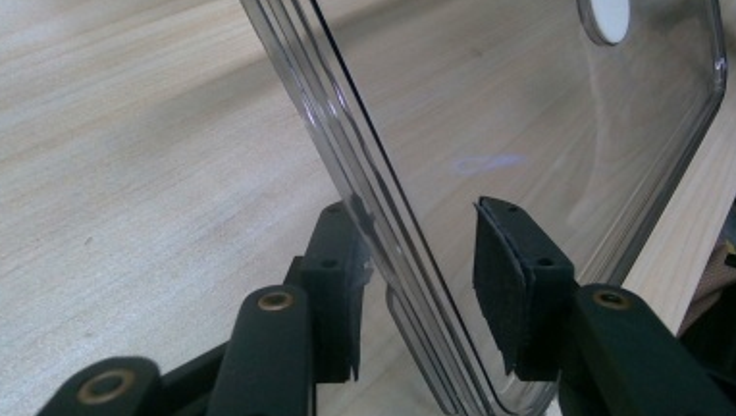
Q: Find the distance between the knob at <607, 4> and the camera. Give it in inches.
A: 10.2 inches
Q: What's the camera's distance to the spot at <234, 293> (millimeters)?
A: 124 millimeters
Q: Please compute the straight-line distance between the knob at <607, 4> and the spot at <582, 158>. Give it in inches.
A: 5.0 inches
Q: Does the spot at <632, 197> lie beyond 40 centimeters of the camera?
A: no
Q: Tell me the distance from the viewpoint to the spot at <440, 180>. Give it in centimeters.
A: 16.6 centimeters
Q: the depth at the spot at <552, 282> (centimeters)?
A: 7.0 centimeters
